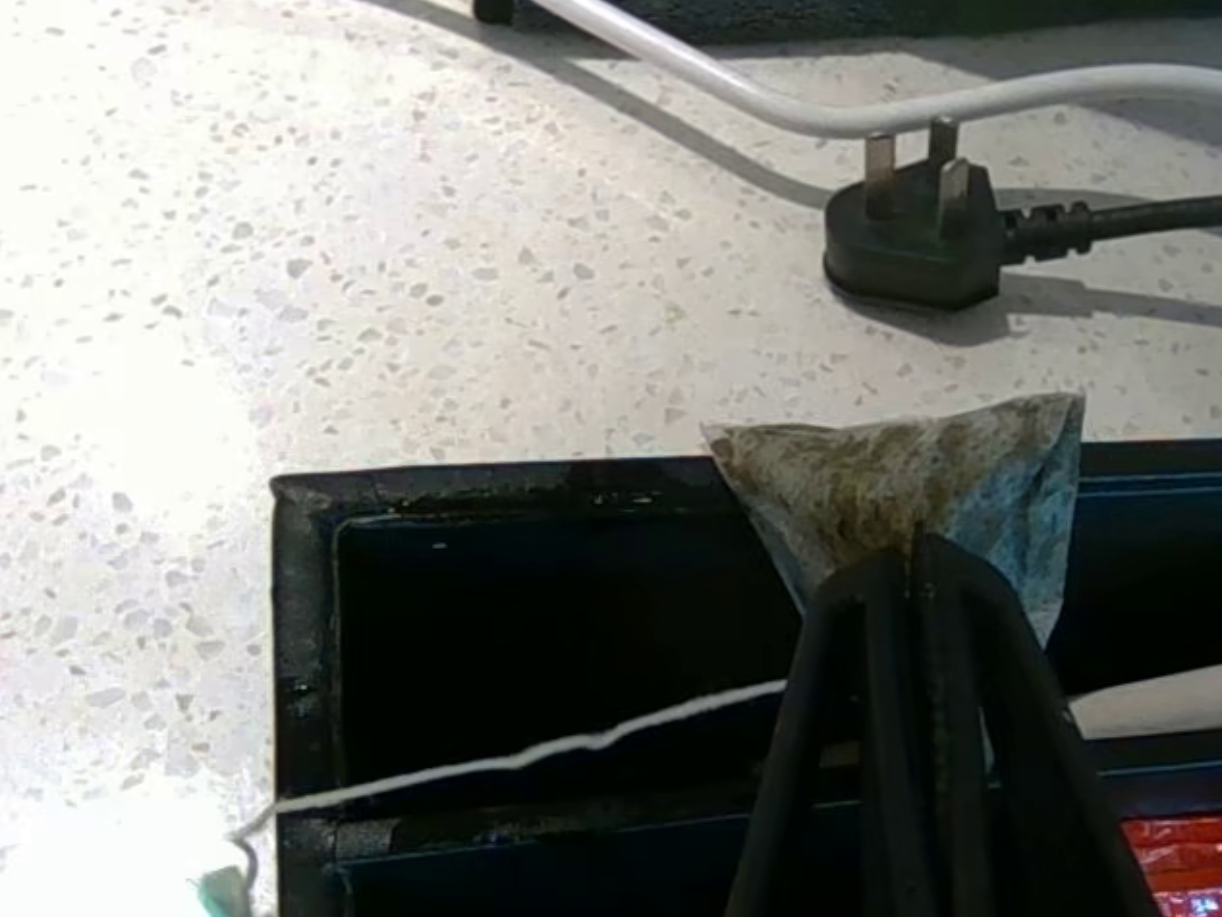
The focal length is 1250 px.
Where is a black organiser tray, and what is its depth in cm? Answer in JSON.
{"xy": [311, 709], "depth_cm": 13.9}
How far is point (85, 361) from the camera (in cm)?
24.2
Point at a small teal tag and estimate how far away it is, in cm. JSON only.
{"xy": [230, 910], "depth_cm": 20.6}
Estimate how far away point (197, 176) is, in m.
0.266
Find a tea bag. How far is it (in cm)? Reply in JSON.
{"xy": [917, 483], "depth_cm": 13.5}
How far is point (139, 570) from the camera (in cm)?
22.6
